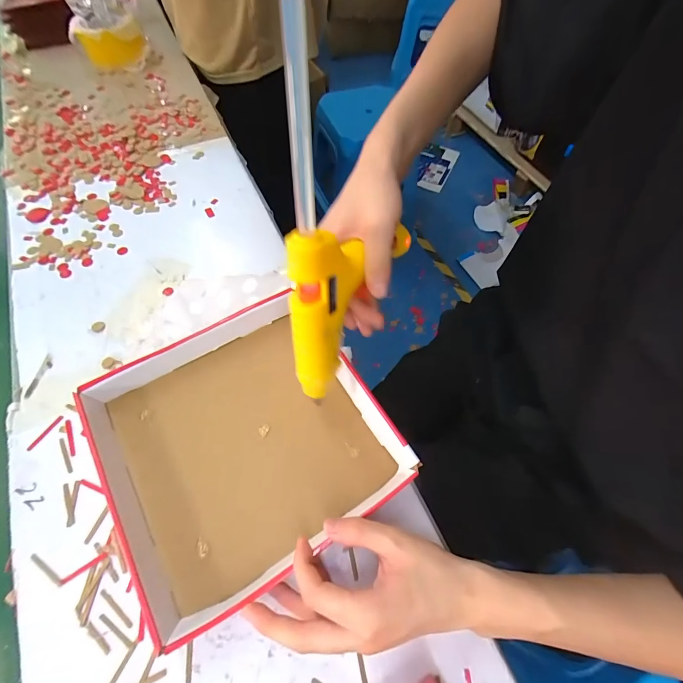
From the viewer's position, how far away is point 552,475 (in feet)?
1.246

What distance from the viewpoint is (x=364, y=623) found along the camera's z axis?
22.8cm

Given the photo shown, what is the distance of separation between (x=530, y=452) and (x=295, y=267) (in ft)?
1.159

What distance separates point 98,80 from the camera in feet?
2.192

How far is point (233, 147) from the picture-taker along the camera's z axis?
1.945ft

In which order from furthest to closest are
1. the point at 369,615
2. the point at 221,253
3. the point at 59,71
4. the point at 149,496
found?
the point at 59,71
the point at 221,253
the point at 149,496
the point at 369,615

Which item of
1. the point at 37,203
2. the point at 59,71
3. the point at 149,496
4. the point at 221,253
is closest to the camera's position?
the point at 149,496

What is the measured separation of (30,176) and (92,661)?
642 mm

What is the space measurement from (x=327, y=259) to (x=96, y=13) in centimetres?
80.1

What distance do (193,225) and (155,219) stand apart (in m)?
0.058

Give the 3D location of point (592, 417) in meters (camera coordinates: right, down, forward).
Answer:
(0.242, 0.073, 0.319)

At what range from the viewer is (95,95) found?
0.653 metres

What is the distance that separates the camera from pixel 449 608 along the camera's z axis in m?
0.244

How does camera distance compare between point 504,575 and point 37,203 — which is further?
point 37,203

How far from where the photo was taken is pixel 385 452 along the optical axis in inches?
13.58

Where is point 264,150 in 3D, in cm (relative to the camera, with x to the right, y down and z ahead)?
(-15.6, -39.3, 71.2)

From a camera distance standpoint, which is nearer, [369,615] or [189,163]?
[369,615]

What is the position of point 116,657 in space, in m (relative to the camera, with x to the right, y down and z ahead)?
(-0.176, 0.249, 0.276)

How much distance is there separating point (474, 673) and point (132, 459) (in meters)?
0.351

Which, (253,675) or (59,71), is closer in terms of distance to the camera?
(253,675)

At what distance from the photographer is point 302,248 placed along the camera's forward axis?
23.6 centimetres

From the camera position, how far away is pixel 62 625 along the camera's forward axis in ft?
0.931

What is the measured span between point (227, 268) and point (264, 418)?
0.216m
